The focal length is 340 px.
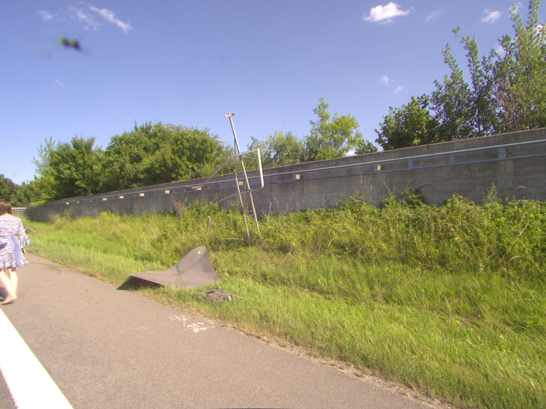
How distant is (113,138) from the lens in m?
20.5

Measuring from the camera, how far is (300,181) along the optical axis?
995 centimetres

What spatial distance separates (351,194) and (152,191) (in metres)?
10.9

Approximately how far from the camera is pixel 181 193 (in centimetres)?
1408

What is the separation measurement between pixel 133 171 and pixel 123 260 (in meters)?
11.5

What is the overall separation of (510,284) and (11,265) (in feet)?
26.9

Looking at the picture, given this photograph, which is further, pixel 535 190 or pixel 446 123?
pixel 446 123

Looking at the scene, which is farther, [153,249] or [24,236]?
[153,249]

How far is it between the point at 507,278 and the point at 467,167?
8.46 feet

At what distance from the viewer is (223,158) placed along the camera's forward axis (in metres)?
18.1

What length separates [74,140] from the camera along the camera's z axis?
1032 inches

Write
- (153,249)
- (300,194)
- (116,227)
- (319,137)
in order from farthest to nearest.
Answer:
(116,227)
(319,137)
(153,249)
(300,194)

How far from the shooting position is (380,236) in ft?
23.2

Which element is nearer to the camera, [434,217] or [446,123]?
[434,217]

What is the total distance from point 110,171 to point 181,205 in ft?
31.2

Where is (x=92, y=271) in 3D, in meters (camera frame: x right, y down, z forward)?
(-4.58, 1.63, 8.21)

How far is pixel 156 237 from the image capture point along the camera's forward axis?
1243 centimetres

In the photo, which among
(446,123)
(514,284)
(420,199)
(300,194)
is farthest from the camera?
(300,194)

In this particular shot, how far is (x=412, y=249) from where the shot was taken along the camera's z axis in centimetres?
673

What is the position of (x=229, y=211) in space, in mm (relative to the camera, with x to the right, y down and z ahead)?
(-1553, 229, 11892)

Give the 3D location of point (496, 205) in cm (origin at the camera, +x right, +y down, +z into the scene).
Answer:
(415, 2, 651)

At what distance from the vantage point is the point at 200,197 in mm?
13653

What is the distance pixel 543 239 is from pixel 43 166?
4250 cm
